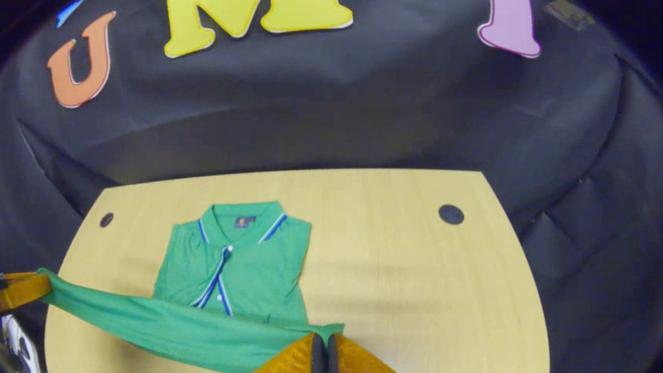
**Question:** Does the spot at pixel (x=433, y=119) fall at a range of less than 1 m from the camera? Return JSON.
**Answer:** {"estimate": true}

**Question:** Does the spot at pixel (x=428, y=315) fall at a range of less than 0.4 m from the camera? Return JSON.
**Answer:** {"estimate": true}

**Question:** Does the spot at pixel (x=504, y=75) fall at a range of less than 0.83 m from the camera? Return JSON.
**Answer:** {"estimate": true}

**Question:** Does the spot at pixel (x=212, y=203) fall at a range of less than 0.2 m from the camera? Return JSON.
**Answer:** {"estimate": false}

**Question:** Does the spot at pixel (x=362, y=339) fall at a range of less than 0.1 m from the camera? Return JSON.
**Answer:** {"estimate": false}

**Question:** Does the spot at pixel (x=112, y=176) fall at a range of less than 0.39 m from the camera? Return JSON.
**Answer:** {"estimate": false}

